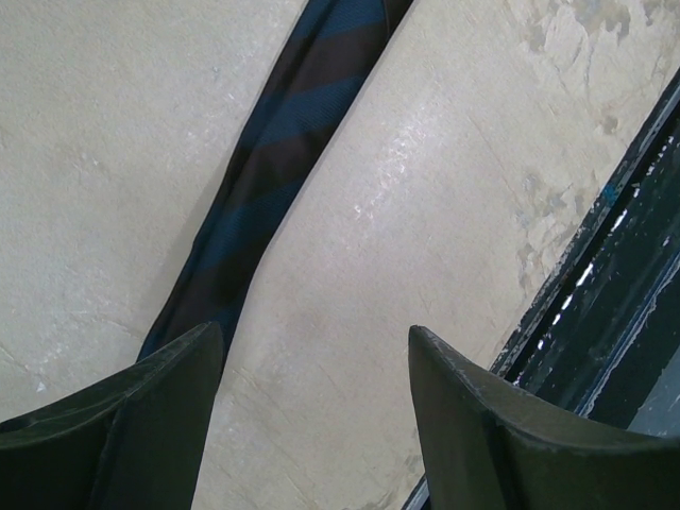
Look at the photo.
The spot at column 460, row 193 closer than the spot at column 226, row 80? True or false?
false
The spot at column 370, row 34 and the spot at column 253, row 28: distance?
It comes to 6.2 cm.
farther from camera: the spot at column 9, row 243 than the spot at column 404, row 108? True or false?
false
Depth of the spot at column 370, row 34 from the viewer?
Looks like 24.4 cm.
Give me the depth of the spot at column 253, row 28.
22.6 cm or so.
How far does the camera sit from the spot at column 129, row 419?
About 8.1 cm.
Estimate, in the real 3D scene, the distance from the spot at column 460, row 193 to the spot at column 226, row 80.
Straight line: 14.7 cm.
